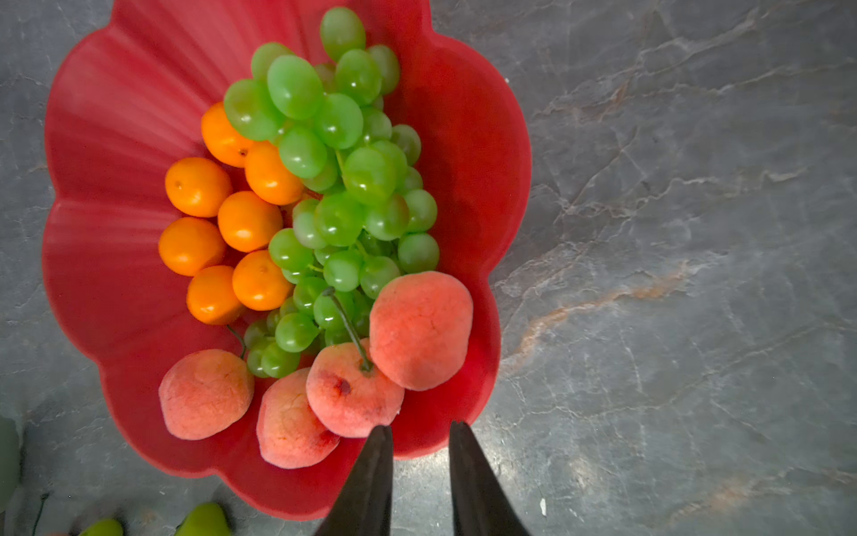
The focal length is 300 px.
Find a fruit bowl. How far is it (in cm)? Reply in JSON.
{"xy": [116, 139], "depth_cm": 16.9}
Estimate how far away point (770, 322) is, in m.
0.14
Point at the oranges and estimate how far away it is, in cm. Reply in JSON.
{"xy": [250, 220], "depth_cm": 16.2}
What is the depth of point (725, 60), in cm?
13.3
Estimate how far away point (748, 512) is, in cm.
14.3
